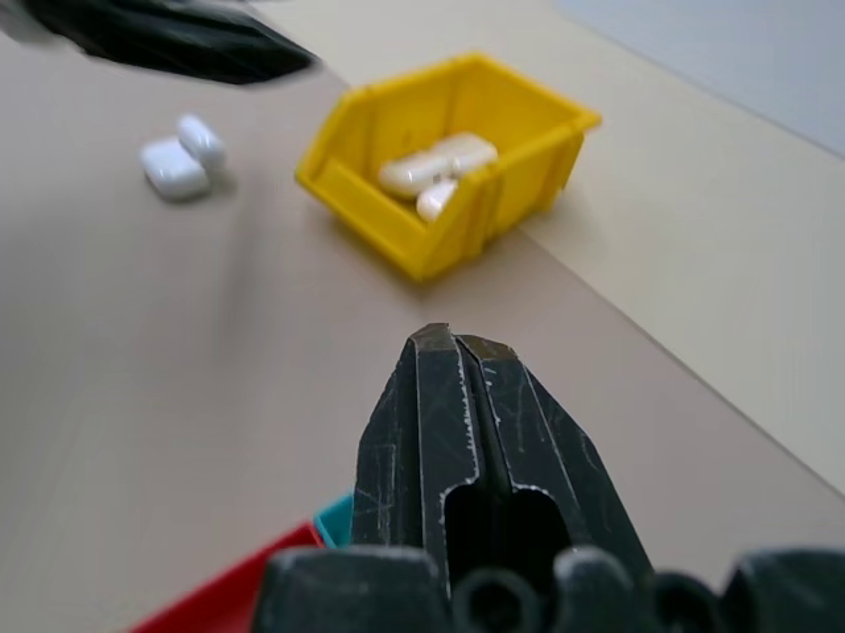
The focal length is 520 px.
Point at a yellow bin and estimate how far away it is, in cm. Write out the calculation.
Pixel: (391, 119)
Opposite edges: (345, 95), (529, 211)
Span in the image = √((529 - 345)² + (211 - 95)²) = 218 px
True span ≈ 15.2 cm
Depth = focal length · true span / span in the image = 520 · 15.2 / 218 = 36.3 cm
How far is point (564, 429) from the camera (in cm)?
6.7
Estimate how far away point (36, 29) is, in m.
0.227
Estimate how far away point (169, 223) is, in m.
0.340
